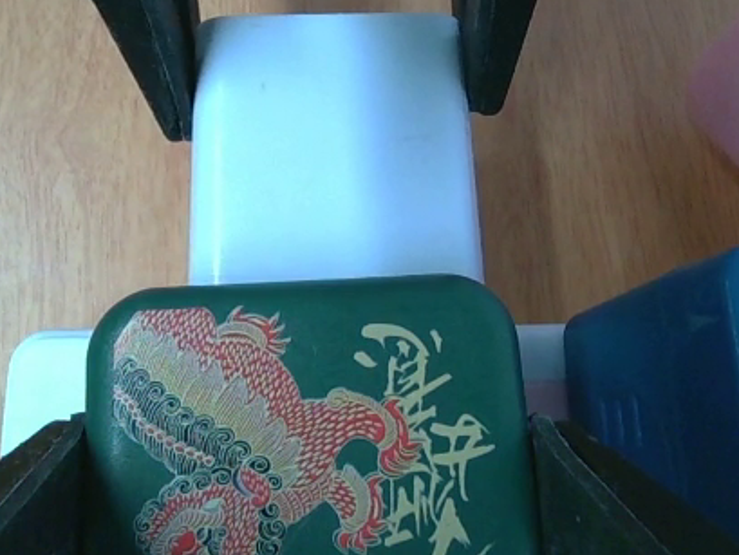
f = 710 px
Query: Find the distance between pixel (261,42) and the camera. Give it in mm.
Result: 121 mm from the camera.
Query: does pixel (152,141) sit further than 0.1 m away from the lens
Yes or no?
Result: Yes.
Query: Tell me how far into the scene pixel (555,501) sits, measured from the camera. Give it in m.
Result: 0.09 m.
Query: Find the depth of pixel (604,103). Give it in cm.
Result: I'd say 20 cm.
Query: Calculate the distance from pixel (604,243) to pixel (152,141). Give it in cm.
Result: They're about 12 cm apart.
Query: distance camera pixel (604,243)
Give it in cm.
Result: Looks like 19 cm.
